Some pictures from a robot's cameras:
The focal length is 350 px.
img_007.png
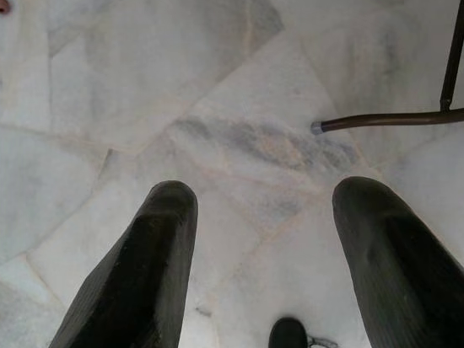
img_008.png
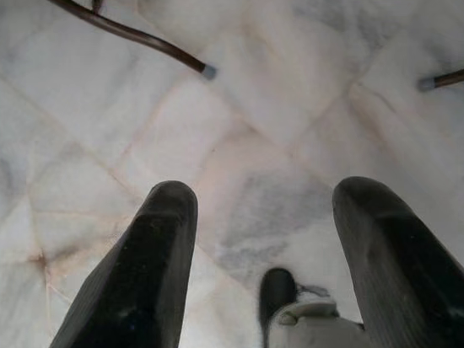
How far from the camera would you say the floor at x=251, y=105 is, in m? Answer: 0.667 meters
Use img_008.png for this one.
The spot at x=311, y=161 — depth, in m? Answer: 0.641 meters
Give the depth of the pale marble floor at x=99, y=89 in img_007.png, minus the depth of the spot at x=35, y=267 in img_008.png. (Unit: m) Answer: 0.107 meters
